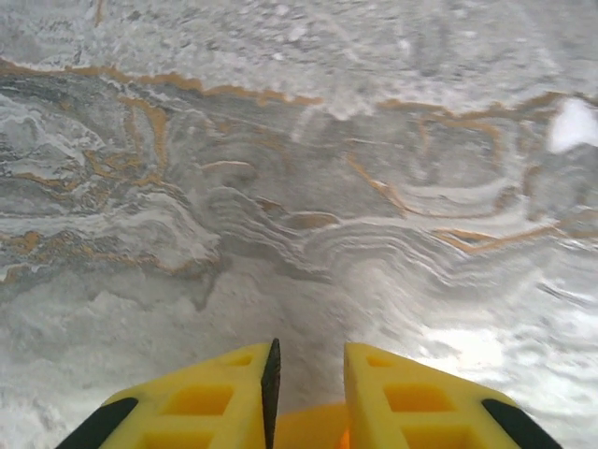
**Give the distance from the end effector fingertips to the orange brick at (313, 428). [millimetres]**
40

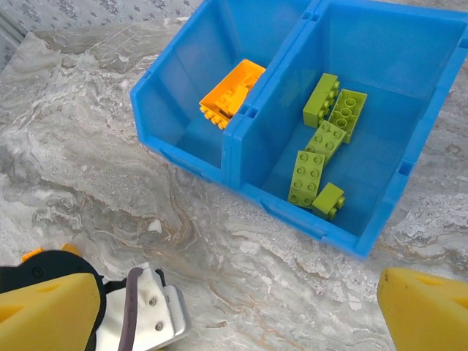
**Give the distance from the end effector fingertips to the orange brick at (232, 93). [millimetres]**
364

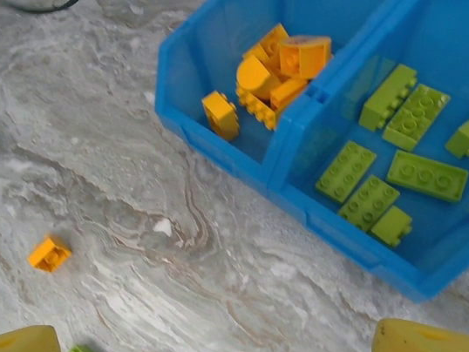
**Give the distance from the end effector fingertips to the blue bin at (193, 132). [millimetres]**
274

